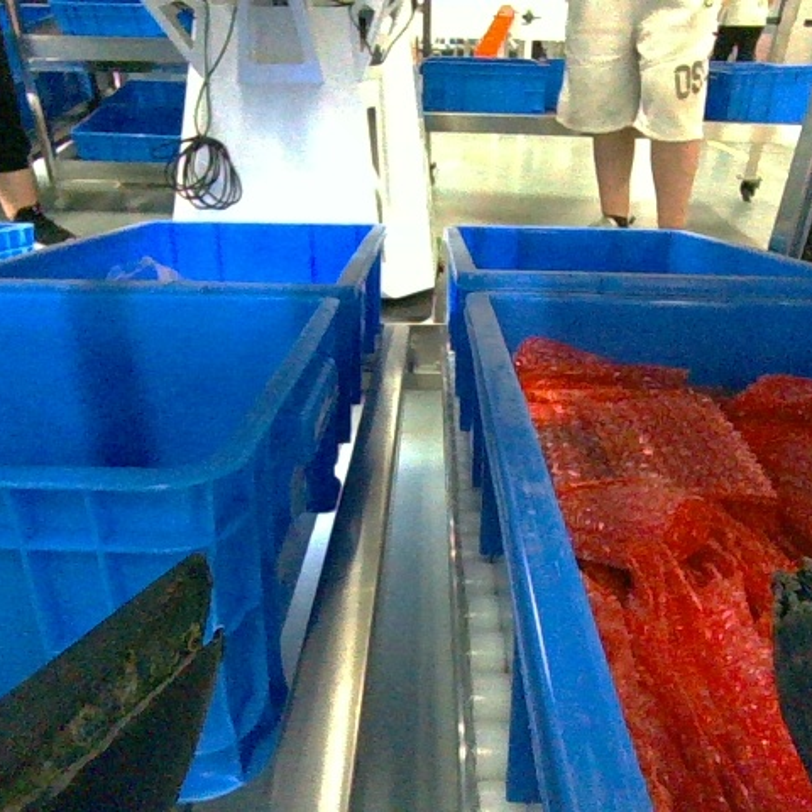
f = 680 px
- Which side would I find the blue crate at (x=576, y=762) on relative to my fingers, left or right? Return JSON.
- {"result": "right"}
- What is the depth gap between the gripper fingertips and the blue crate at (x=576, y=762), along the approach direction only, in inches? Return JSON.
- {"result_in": 0.4}
